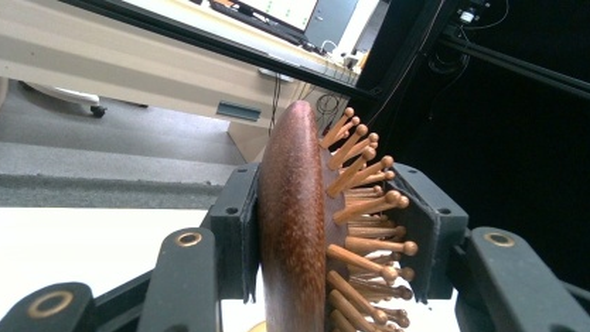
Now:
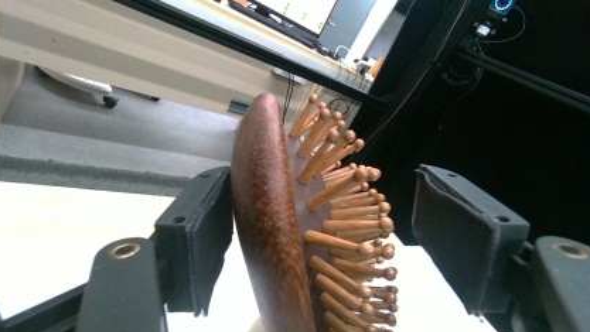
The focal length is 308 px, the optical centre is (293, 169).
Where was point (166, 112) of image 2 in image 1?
[155, 118]
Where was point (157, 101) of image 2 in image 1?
[146, 108]
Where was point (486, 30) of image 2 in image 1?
[469, 16]
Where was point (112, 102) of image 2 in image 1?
[100, 112]
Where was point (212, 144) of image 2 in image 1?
[205, 148]
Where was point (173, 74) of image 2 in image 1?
[158, 80]
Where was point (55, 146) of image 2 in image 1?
[44, 160]
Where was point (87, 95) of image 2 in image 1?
[74, 106]
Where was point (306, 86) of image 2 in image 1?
[293, 84]
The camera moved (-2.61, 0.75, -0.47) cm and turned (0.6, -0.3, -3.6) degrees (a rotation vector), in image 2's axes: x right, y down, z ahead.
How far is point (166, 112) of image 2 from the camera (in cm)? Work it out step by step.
In image 1: (155, 118)
Lens distortion: small
Corrected for the turn = (155, 118) rotated by (-0.6, 0.3, 3.6) degrees = (161, 113)
Shift in x = 161 - 166 = -5 px, too small to triangulate
Estimated depth ≈ 185.2 cm
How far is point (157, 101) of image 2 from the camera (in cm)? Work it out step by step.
In image 1: (146, 108)
Lens distortion: small
Corrected for the turn = (146, 108) rotated by (-0.6, 0.3, 3.6) degrees = (152, 102)
Shift in x = 152 - 157 = -5 px, too small to triangulate
Estimated depth ≈ 191.5 cm
